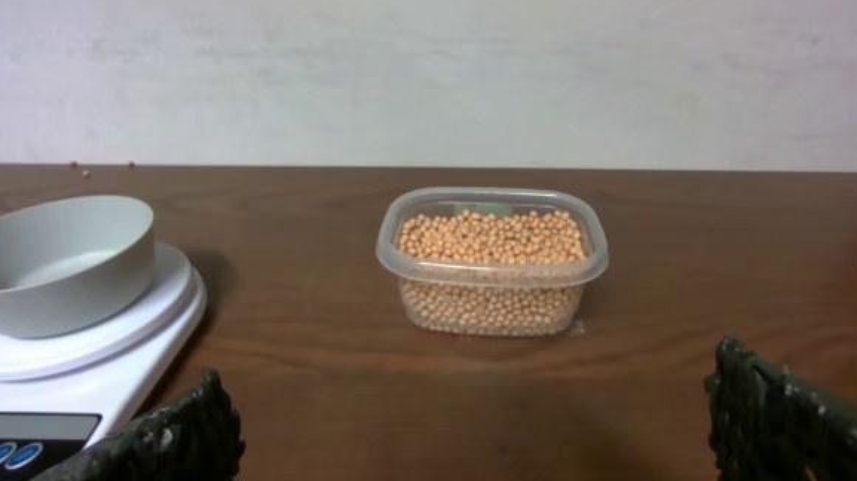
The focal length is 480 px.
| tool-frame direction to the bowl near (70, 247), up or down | Down |
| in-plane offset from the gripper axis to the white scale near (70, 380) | Left by 233 mm, down by 128 mm |
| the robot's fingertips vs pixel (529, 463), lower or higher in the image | Higher |
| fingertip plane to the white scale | 151 mm |
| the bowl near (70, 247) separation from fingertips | 393 mm |
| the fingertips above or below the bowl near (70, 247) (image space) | Below |
